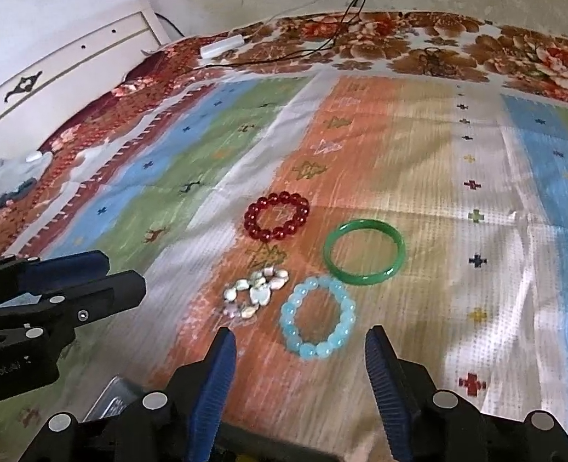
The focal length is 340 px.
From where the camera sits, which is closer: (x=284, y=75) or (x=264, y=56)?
(x=284, y=75)

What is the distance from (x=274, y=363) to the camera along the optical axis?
23.0cm

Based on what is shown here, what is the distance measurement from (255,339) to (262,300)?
0.117 feet

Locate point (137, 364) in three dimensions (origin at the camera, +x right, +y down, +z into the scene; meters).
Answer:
(-0.123, 0.107, 0.243)

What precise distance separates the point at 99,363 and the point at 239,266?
0.158 m

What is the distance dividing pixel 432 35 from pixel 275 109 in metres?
0.530

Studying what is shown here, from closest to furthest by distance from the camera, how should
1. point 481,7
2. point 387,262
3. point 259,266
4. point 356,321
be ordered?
1. point 356,321
2. point 387,262
3. point 259,266
4. point 481,7

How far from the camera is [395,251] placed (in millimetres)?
287

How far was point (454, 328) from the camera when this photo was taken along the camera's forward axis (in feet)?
0.716

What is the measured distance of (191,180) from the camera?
0.435 m

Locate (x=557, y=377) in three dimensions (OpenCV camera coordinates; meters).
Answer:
(0.195, 0.101, 0.164)

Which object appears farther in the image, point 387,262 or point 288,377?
point 387,262

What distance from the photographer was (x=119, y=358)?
0.811 ft

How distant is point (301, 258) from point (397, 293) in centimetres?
9.3

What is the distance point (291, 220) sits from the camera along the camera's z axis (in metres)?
0.339

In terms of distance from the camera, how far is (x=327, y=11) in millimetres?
889

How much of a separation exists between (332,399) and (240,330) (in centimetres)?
9.2

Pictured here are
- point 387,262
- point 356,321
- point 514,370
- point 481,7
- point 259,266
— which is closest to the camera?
point 514,370

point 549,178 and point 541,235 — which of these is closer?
point 541,235

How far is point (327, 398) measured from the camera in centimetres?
20.3

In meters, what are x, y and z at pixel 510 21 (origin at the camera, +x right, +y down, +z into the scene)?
(0.623, -0.617, 0.656)

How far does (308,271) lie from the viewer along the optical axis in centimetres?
29.1

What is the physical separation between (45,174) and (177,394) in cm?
74.1
